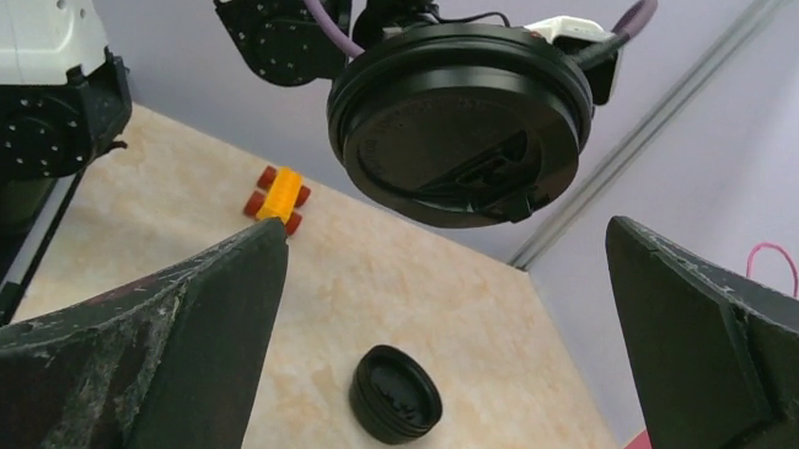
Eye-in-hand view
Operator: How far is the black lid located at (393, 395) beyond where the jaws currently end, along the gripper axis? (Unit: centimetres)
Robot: The black lid located at (393, 395) is 7.1 cm ahead.
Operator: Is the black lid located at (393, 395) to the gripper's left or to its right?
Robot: Should be left.
